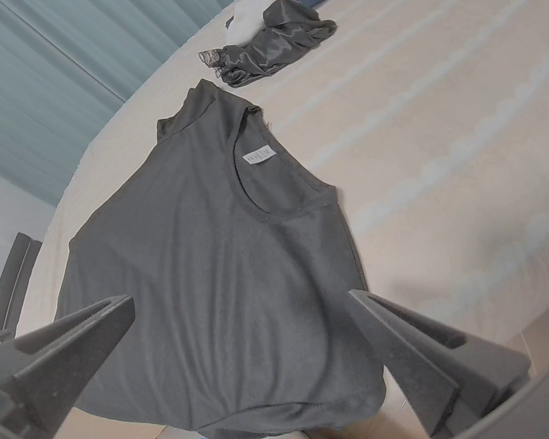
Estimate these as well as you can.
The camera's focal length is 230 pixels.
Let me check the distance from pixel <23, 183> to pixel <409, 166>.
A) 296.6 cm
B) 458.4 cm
A
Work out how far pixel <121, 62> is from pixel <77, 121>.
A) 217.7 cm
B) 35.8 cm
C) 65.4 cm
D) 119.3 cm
C
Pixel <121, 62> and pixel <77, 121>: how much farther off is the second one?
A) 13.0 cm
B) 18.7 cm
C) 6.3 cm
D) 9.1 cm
B
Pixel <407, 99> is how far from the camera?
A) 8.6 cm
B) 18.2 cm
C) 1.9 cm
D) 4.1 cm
B
